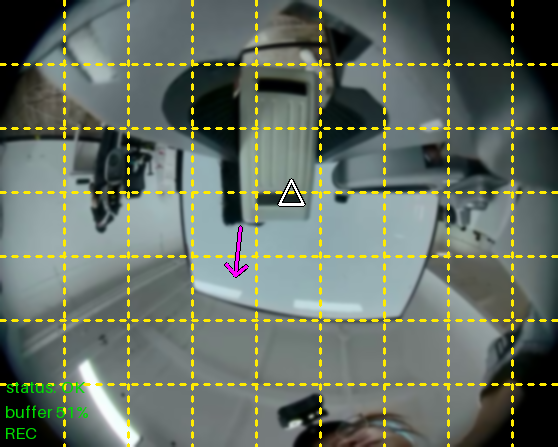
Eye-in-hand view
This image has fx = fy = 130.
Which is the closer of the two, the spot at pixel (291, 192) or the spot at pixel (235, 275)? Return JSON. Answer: {"answer": "spot at pixel (291, 192)"}
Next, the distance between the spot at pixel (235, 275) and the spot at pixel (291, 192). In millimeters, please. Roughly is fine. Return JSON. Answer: {"answer_mm": 641}
